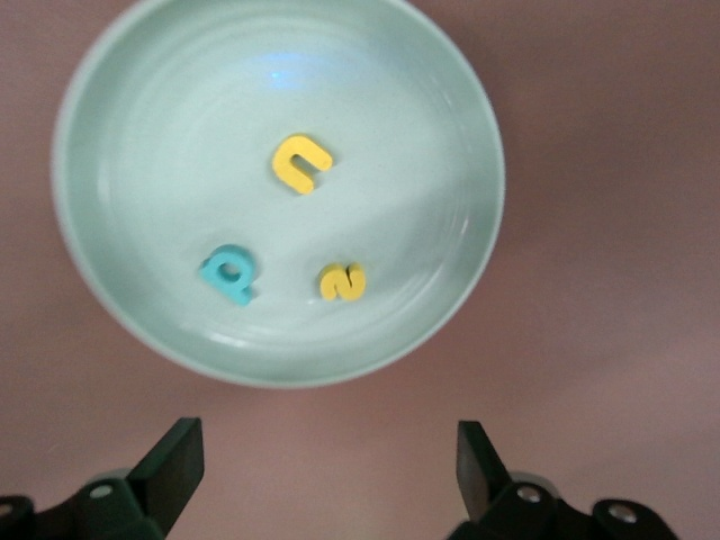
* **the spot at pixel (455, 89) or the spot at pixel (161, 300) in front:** The spot at pixel (455, 89)
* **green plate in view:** 1
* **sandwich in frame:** 0
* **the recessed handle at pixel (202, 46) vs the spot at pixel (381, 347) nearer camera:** Not in view
